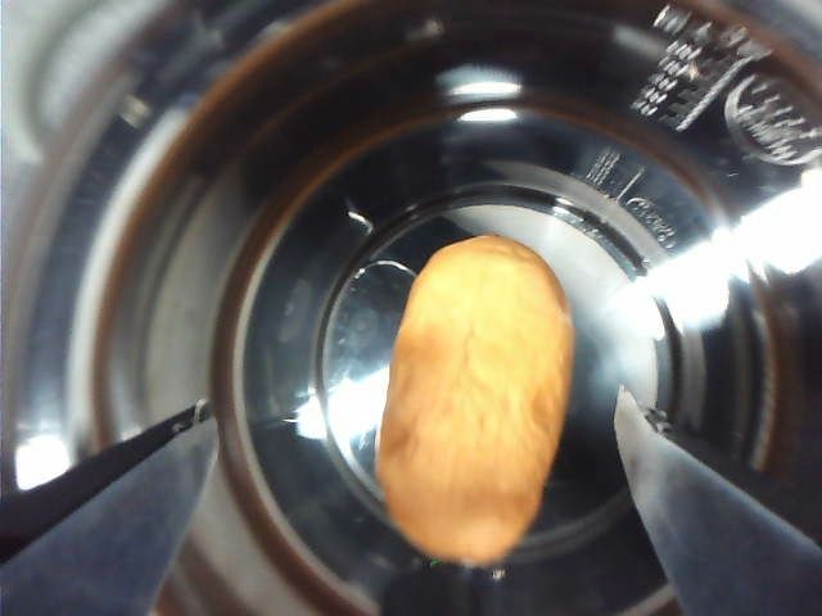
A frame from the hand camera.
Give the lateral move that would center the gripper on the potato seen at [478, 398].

15mm to the right

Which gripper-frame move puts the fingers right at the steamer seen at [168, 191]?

62mm to the left, 47mm up and 28mm forward

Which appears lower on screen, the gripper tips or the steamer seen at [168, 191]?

the gripper tips

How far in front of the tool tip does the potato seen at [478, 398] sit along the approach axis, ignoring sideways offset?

16mm

